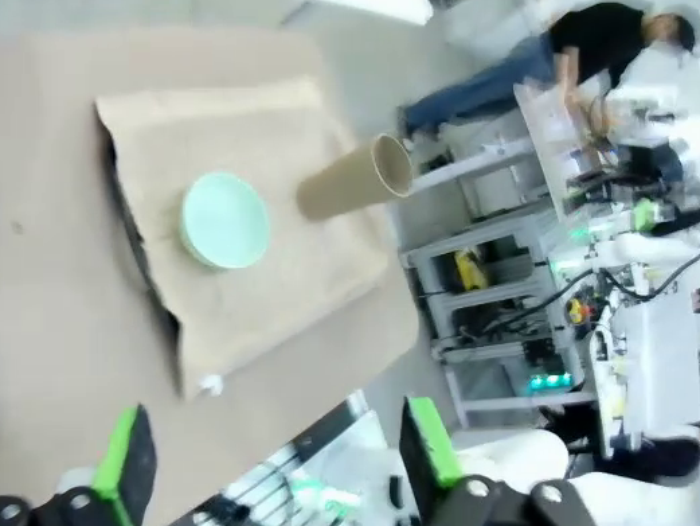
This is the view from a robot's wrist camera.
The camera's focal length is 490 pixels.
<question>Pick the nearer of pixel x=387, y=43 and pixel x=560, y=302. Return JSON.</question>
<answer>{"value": "pixel x=560, y=302"}</answer>
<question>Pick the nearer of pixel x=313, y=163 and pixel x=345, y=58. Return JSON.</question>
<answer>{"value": "pixel x=313, y=163"}</answer>
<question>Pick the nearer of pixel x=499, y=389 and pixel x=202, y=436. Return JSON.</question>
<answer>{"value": "pixel x=202, y=436"}</answer>
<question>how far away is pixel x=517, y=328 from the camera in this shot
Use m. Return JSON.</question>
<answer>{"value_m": 2.19}</answer>
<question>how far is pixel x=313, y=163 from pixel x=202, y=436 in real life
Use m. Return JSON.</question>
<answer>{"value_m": 0.43}</answer>
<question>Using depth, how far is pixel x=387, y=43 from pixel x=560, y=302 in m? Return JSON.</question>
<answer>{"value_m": 1.90}</answer>
